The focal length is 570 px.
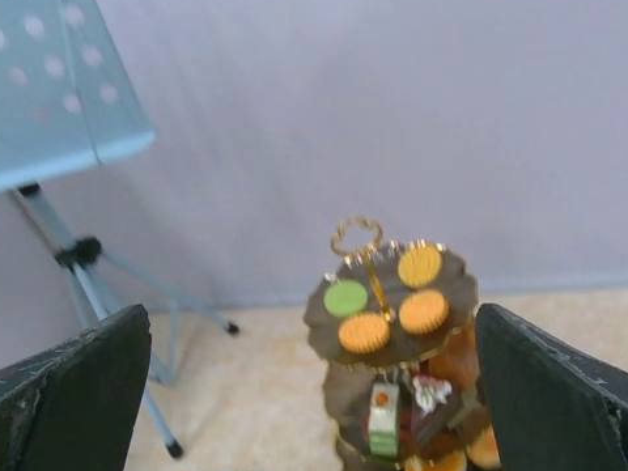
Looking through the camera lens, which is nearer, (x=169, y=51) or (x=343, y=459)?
(x=343, y=459)

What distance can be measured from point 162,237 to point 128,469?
0.41 m

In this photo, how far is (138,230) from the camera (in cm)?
106.6

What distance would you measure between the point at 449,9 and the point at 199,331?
2.267 feet

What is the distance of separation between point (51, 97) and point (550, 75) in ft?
1.91

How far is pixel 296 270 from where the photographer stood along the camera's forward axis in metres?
1.01

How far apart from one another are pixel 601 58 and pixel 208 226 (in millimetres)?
662

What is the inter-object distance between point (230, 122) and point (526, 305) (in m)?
0.52

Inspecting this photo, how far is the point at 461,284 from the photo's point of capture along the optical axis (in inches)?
21.21

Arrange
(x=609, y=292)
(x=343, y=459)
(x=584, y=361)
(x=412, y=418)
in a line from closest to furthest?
(x=584, y=361) → (x=412, y=418) → (x=343, y=459) → (x=609, y=292)

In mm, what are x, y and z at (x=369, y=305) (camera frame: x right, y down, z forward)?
(56, 71, 573)

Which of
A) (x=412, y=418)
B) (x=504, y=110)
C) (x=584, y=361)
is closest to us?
(x=584, y=361)

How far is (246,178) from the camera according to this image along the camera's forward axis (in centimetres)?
92.0

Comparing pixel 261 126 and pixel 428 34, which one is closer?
pixel 428 34

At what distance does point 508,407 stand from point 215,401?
32.28 inches

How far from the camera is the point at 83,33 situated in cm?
59.6

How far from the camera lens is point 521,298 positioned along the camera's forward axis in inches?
33.14

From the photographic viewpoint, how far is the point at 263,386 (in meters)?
0.88

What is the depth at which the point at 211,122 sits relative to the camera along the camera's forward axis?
87.2cm

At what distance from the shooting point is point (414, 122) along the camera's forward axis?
2.537 ft

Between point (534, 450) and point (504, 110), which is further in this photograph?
point (504, 110)

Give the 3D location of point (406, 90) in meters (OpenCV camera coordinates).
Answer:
(0.123, -0.192, 0.750)

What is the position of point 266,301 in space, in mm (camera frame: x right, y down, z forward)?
(-89, 124, 1064)
